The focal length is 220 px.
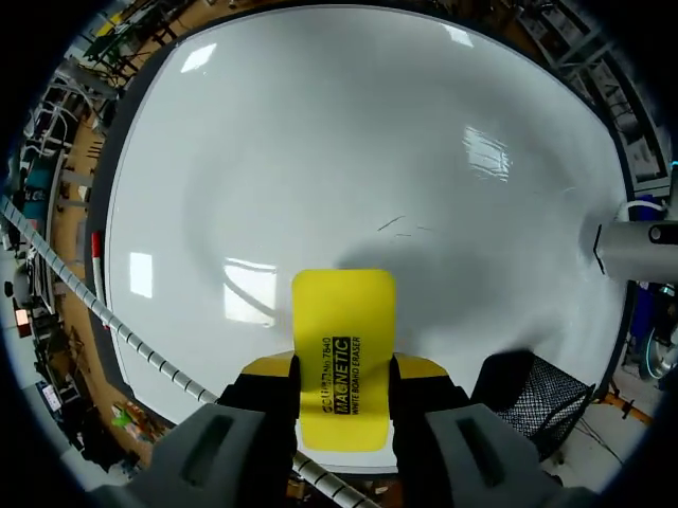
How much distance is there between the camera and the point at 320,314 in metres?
0.095

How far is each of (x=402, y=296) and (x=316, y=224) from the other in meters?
0.082

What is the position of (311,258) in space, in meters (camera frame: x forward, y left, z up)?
(0.160, 0.024, 0.000)

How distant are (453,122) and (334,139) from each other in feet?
0.354

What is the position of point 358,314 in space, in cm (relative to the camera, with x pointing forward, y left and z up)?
(9.4, -0.6, -2.4)

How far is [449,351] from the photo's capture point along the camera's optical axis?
16.0 centimetres

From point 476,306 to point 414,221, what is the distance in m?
0.087

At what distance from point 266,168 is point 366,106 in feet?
0.319

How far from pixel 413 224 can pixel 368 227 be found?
0.111 ft

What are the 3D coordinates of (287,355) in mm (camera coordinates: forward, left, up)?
(93, 26, -44)

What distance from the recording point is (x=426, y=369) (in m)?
0.081

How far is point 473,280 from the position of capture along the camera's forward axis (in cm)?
15.7

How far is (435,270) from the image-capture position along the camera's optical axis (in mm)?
158

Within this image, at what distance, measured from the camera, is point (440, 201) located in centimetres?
15.6

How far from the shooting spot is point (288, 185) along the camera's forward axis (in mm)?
158

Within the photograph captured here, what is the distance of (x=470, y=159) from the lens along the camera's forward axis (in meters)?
0.154

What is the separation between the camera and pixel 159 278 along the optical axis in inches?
6.47

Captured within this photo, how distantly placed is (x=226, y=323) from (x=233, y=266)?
0.163 ft
